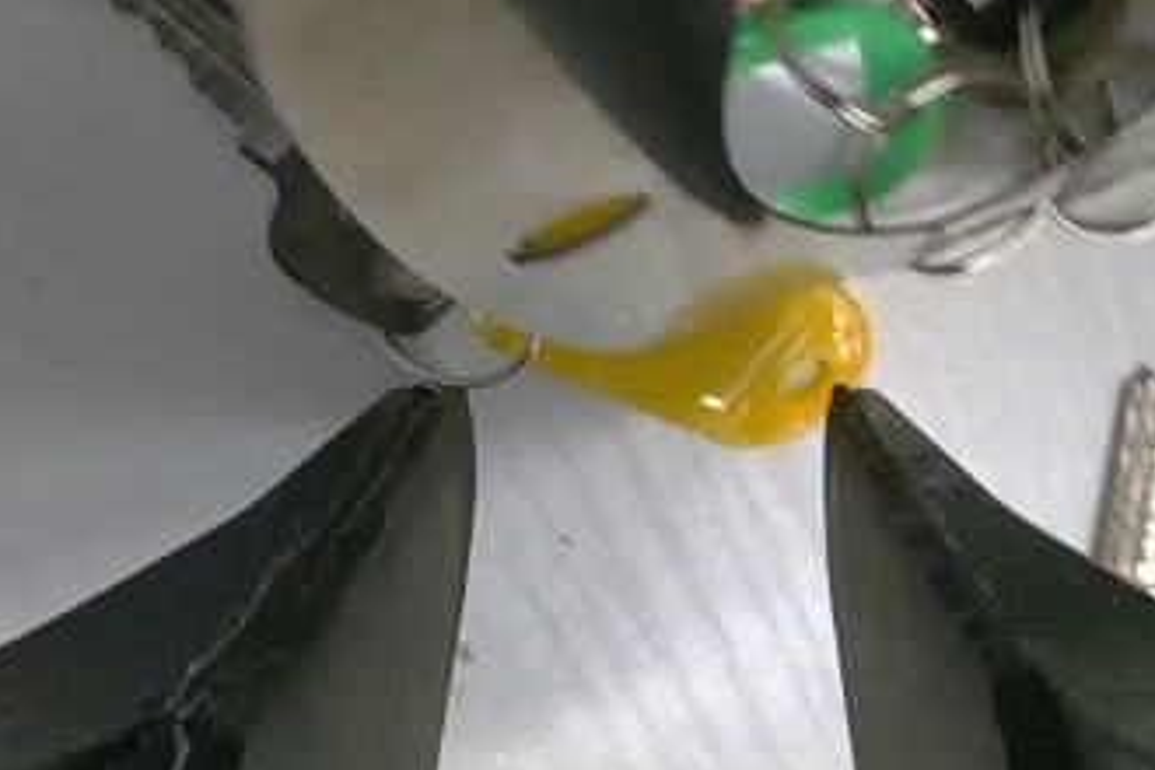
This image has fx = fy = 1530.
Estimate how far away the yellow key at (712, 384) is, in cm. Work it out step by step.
Physical size: about 1.3 cm
Endpoints: (695, 322), (729, 447)
Apparent size = sqrt((729 - 695)^2 + (447 - 322)^2) = 130 px
Distance = focal length * physical size / apparent size = 1530 * 1.3 / 130 = 15.3 cm
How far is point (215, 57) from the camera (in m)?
0.12
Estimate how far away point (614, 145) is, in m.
0.14
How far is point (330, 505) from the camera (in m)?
0.11
